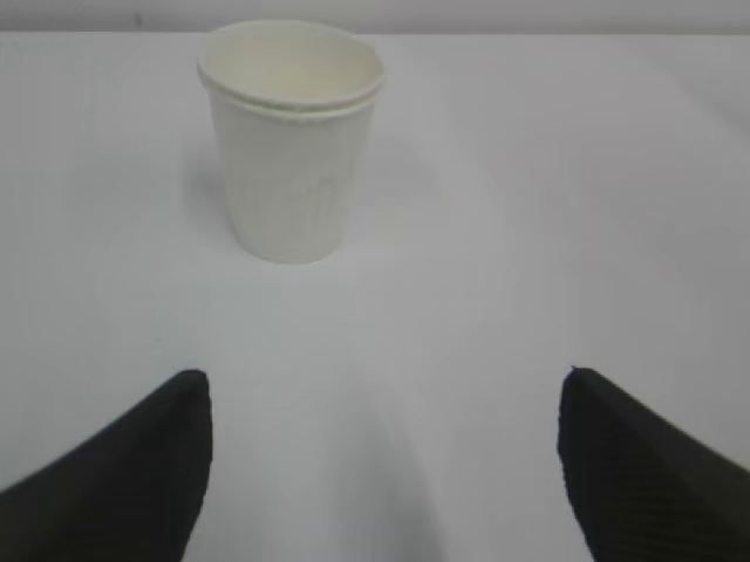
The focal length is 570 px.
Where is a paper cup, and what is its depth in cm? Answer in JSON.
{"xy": [293, 87], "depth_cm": 23.9}
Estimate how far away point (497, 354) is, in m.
0.23
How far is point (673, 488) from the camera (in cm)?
7.7
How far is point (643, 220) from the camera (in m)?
0.31
